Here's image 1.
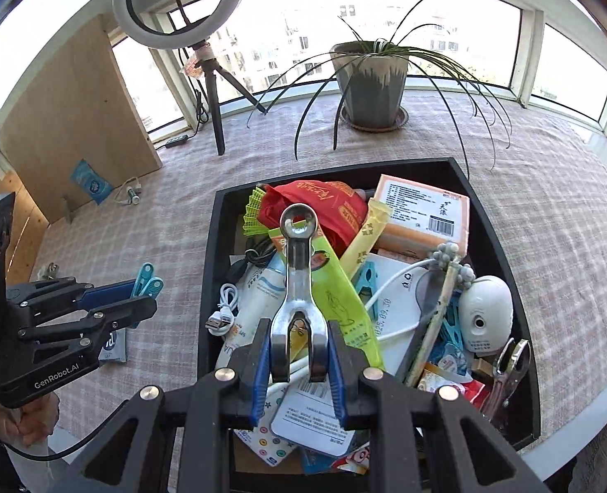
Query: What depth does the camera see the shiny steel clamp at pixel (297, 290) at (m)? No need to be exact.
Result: Approximately 0.12 meters
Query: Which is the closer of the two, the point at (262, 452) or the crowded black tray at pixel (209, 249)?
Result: The point at (262, 452)
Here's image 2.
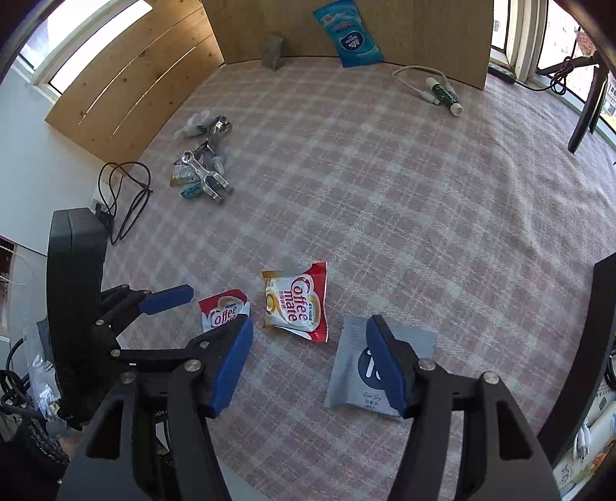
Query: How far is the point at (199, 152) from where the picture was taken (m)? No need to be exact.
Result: Approximately 0.27 meters
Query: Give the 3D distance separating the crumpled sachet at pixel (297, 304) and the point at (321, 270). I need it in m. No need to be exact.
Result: Approximately 0.03 meters
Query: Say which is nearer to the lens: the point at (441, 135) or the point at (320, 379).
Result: The point at (320, 379)
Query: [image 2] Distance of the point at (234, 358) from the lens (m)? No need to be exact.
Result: Approximately 0.08 meters
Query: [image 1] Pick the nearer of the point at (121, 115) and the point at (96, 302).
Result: The point at (96, 302)
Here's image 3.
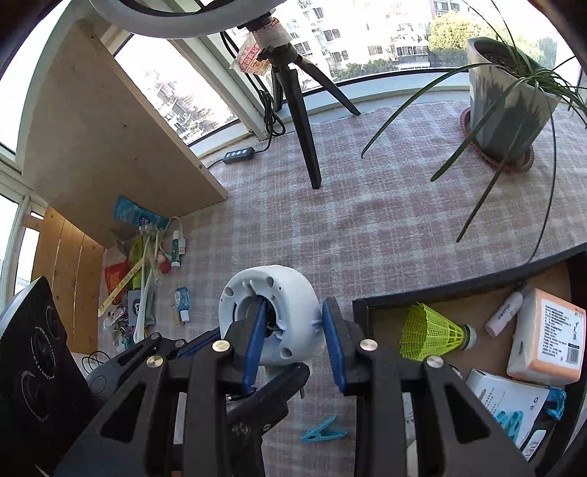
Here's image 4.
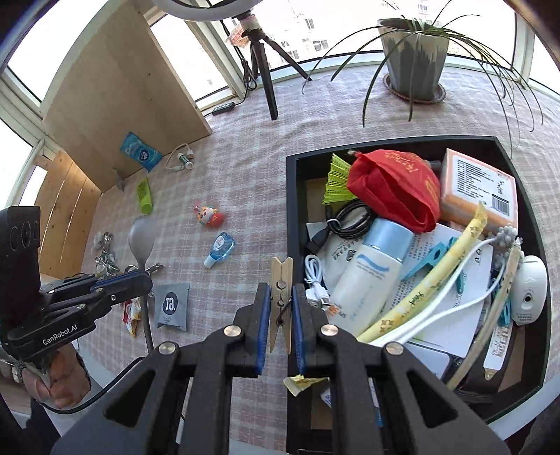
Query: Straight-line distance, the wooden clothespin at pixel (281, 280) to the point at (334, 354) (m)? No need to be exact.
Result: Approximately 0.06 meters
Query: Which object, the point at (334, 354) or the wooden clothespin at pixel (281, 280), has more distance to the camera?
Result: The wooden clothespin at pixel (281, 280)
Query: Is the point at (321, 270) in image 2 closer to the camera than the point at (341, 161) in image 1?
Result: Yep
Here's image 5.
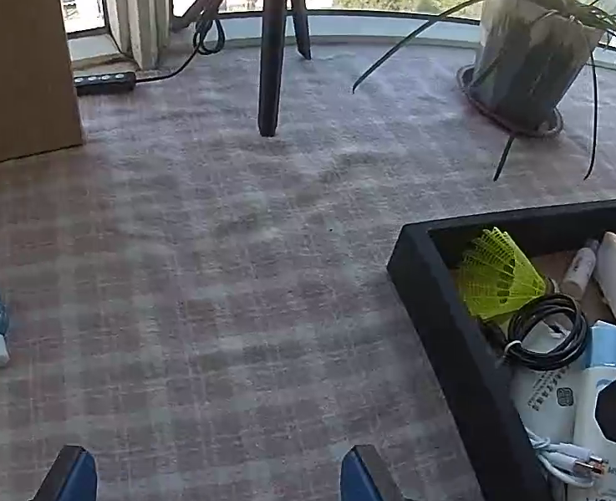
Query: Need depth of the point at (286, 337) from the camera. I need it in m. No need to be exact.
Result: Approximately 0.31 meters
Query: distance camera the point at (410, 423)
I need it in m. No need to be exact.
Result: Approximately 0.29 meters
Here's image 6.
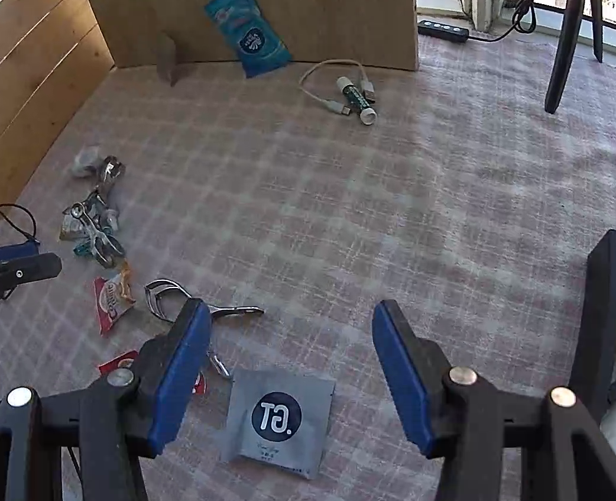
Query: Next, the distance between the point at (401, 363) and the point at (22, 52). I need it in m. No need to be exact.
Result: Approximately 0.68 meters
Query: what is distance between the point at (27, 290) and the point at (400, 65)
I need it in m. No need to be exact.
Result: Approximately 0.54 meters
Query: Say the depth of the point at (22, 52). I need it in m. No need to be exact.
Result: Approximately 0.40 meters
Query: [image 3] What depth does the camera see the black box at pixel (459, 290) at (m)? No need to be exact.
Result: Approximately 0.16 meters
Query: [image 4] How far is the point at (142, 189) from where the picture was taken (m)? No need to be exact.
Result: Approximately 0.44 meters
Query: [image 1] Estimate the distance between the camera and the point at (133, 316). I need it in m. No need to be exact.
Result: Approximately 0.11 meters
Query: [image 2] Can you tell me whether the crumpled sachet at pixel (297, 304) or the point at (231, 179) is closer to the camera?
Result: The crumpled sachet at pixel (297, 304)
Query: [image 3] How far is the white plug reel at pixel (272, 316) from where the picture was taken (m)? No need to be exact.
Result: Approximately 0.12 meters
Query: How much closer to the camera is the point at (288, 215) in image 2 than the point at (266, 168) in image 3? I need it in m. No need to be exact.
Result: 0.12 meters
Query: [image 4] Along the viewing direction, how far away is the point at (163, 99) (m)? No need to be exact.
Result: Approximately 0.34 meters
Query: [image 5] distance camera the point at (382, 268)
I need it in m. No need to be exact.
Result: Approximately 0.35 meters
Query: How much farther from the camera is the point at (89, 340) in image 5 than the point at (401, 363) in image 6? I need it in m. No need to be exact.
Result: 0.19 meters
